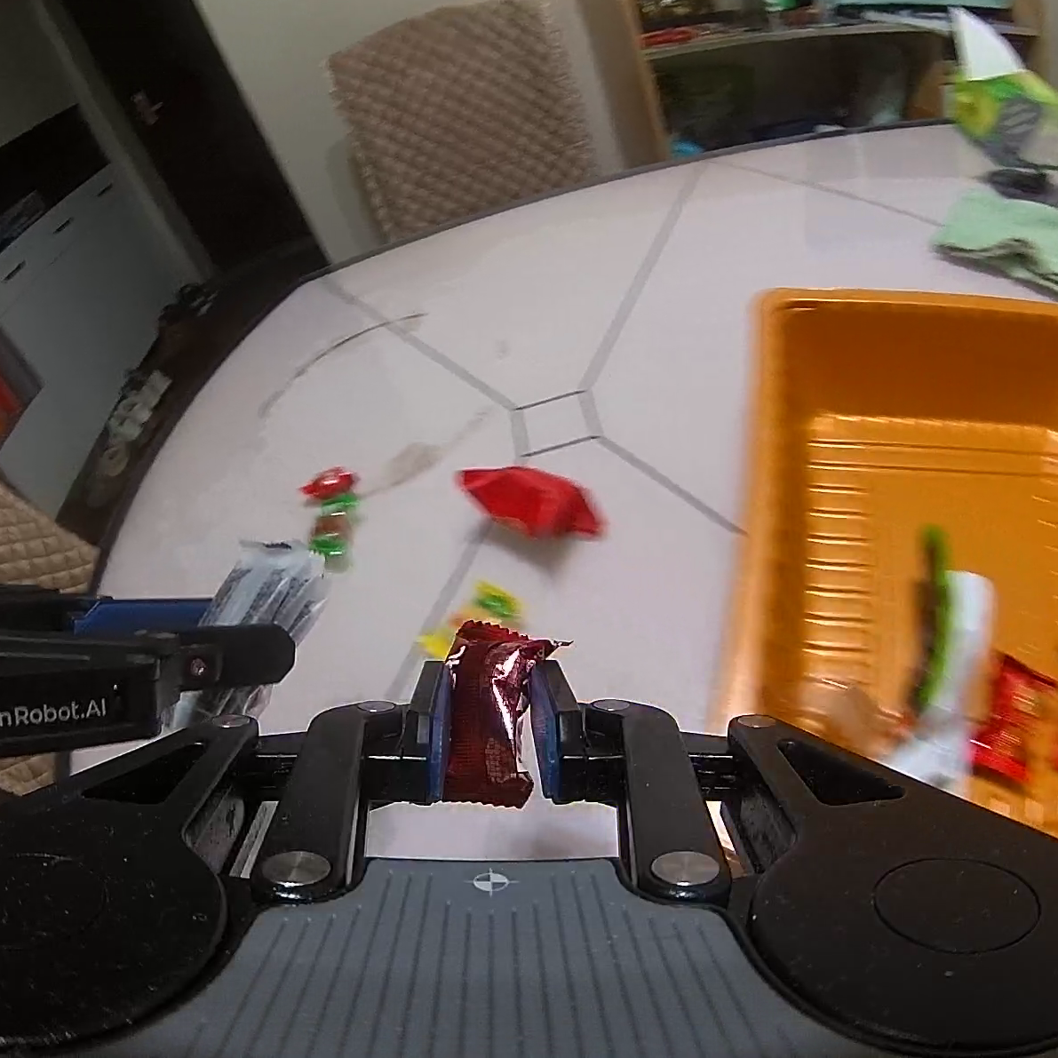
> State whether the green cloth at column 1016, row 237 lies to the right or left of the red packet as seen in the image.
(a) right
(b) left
(a)
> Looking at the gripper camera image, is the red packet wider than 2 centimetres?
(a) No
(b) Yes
(b)
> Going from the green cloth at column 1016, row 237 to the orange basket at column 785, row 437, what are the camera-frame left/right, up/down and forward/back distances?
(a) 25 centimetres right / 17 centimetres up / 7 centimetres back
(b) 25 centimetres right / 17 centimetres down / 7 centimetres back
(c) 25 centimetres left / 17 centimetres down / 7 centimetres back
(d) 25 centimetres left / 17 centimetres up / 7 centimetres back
(c)
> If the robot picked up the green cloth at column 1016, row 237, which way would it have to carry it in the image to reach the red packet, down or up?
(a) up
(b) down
(b)
